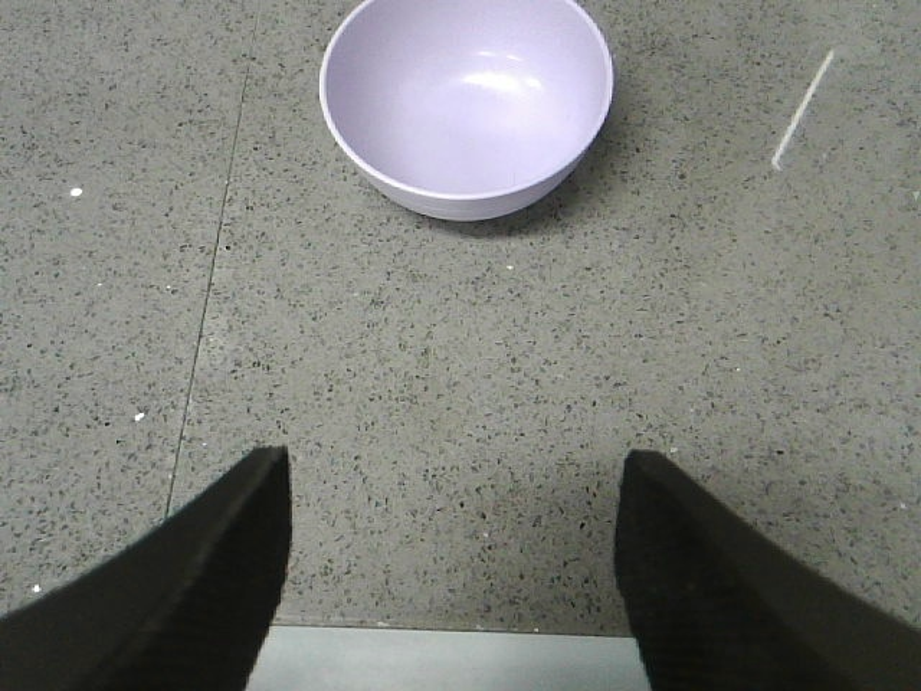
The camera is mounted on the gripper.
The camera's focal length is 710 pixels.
(1) Give me the side offset to the bowl at x=465, y=107, measured from the fingertips. [centimetres] Format: JSON Positive means right.
Solution: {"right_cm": 0.6}
(2) Quick check: fingertips to the bowl at x=465, y=107, along the approach axis, how far, in centimetres? Format: JSON
Solution: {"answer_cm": 28.9}
(3) Does pointing the jaws straight at the bowl at x=465, y=107 require an upward or a downward shift in the gripper camera image? Format: JSON
Solution: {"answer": "up"}
